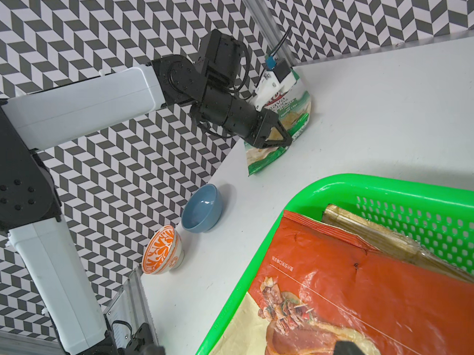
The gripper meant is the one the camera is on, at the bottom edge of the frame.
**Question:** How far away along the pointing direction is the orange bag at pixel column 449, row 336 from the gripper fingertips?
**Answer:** 0.035 metres

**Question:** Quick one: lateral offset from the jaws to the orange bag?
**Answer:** Right by 0.123 metres

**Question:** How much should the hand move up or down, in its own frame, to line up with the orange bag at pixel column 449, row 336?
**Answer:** Down by 0.036 metres

